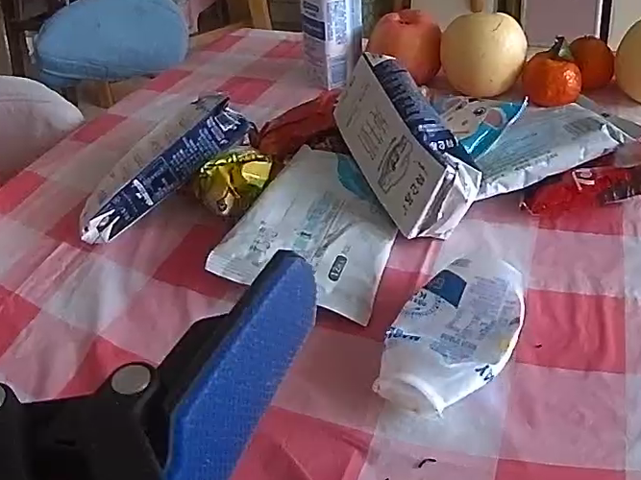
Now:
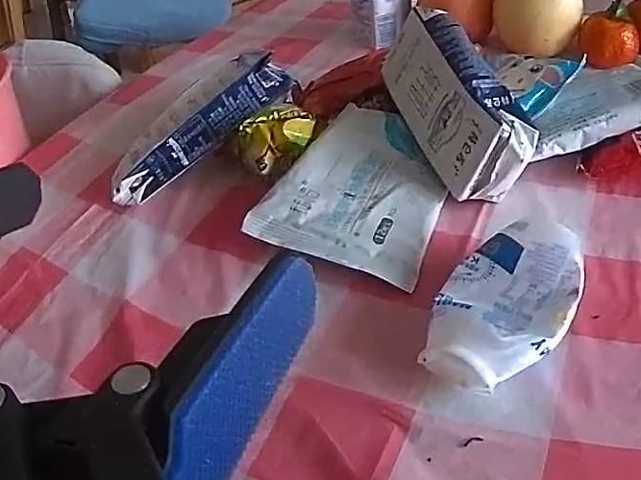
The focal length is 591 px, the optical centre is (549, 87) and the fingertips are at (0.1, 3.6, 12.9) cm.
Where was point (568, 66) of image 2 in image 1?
[511, 108]
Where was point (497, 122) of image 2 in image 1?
[442, 164]
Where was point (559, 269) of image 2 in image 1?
[500, 301]
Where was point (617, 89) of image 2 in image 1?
[558, 129]
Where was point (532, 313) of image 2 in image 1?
[476, 342]
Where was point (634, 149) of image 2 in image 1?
[574, 186]
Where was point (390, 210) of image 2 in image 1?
[344, 248]
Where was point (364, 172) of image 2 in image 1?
[319, 212]
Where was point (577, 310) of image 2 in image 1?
[518, 339]
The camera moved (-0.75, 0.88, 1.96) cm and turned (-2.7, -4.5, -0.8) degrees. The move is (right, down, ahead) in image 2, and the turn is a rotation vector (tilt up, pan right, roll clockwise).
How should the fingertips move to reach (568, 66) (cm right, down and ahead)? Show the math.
In image 1: (511, 108)
Lens distortion: small
Without the rotation = (511, 108) rotated by (2.7, 4.5, 0.8) degrees = (557, 80)
Parallax in y = 80 - 66 = 14 px
Pixels from centre = 80 - 87 = -7 px
Depth = (focal length * move down - pixels from centre * move ahead) / parallax = (591 * 0.88 - (-7) * 1.96) / 14 = (520.08 - (-13.72)) / 14 = 533.8 / 14 = 38.1 cm
Right of the camera = (x - centre x) * depth / focal length = (568 - 549) * 38.1 / 591 = 1.2 cm
Down from the camera = (y - centre y) * depth / focal length = (66 - 87) * 38.1 / 591 = -1.4 cm
Offset = (right, down, depth) - fingertips = (1.2, -1.4, 38.1) - (0.1, 3.6, 12.9) = (1.1, -5.0, 25.2) cm
Between the fingers? no
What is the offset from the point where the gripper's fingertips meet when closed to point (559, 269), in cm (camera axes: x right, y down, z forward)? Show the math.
In image 1: (500, 301)
Lens distortion: too large to triangulate
Depth by eye ~ 26.0 cm
Right of the camera ~ 0.5 cm
Down from the camera ~ 8.3 cm
Offset = (right, down, depth) - fingertips = (0.5, 8.3, 26.0) - (0.1, 3.6, 12.9) = (0.4, 4.7, 13.1) cm
Between the fingers? no
